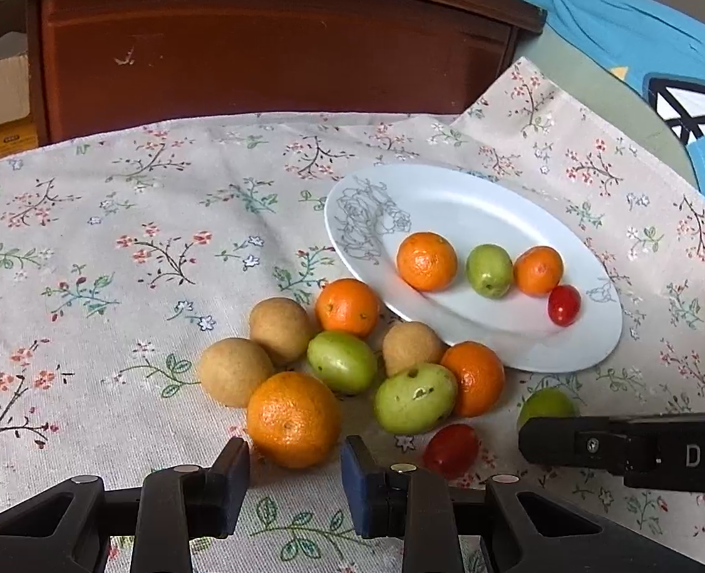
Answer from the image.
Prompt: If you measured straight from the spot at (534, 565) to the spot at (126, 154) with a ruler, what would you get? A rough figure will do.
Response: approximately 35 centimeters

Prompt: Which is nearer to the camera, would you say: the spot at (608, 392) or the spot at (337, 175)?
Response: the spot at (608, 392)

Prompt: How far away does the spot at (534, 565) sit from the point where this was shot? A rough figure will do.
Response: approximately 6 centimeters

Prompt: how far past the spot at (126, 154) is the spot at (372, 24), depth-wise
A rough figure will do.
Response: approximately 5 centimeters

